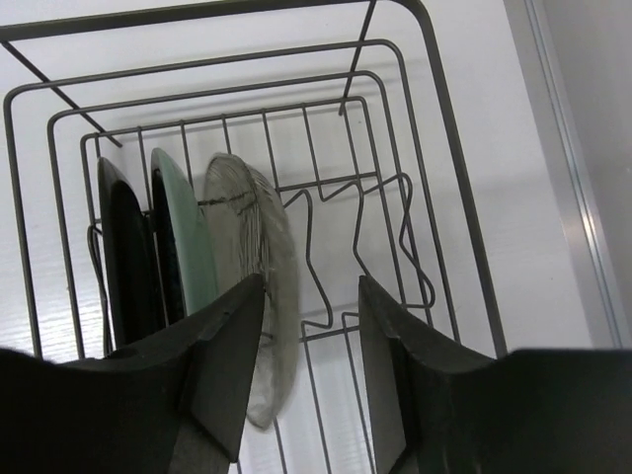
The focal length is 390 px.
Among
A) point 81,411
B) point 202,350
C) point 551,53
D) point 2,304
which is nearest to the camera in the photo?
point 81,411

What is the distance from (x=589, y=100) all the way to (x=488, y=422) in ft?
1.34

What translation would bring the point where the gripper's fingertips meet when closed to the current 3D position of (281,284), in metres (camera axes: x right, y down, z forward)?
(-0.012, 0.001, 0.009)

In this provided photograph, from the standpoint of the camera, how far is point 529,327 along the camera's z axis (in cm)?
31.5

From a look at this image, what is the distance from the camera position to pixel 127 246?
16.5 cm

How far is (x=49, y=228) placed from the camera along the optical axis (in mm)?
285

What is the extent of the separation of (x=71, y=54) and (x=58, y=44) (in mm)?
12

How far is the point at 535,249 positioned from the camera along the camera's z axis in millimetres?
323

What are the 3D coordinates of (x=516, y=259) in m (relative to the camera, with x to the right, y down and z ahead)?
(0.159, 0.021, 0.320)

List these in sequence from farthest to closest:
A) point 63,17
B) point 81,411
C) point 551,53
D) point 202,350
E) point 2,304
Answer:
point 551,53
point 63,17
point 2,304
point 202,350
point 81,411

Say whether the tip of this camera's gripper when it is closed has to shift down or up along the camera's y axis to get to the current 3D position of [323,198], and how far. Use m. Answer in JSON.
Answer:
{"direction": "up", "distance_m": 0.047}

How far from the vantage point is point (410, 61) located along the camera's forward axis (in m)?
0.33

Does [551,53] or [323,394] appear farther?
[551,53]

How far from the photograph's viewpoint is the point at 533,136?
333 millimetres

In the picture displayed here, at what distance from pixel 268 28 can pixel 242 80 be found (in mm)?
50

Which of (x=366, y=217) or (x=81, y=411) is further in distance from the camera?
(x=366, y=217)

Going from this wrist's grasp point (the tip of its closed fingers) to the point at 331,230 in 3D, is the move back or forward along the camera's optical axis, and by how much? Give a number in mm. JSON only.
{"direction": "forward", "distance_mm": 156}

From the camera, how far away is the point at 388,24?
0.33 meters

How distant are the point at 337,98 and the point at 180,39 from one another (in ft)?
0.44

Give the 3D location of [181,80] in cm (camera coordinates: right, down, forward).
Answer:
(-11.4, -12.2, 30.6)

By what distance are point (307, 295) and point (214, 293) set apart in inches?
5.26

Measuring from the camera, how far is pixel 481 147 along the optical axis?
0.33 metres

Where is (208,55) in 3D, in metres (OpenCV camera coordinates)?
(-0.093, -0.144, 0.310)

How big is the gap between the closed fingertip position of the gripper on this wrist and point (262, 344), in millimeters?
35

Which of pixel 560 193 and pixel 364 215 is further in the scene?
pixel 560 193

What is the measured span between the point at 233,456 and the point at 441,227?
249mm

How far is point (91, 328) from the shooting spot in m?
0.28
